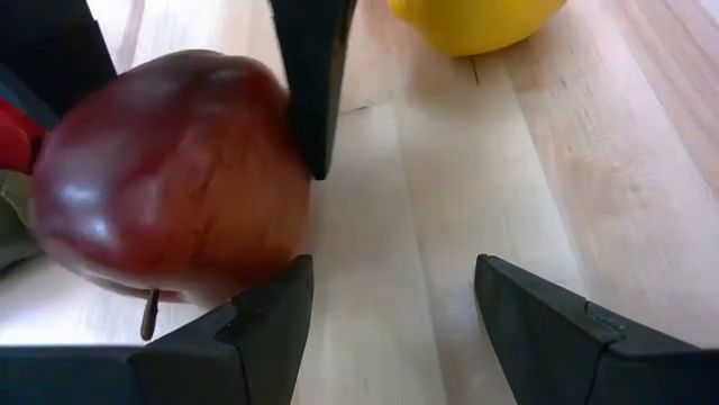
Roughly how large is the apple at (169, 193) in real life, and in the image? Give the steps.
Real size ≈ 6.5 cm
Edge pixels: (159, 290), (186, 50)
Apparent size = √((186 − 159)² + (290 − 50)²) = 242 px
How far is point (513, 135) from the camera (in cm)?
13.1
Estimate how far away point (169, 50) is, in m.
0.190
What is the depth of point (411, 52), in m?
0.156
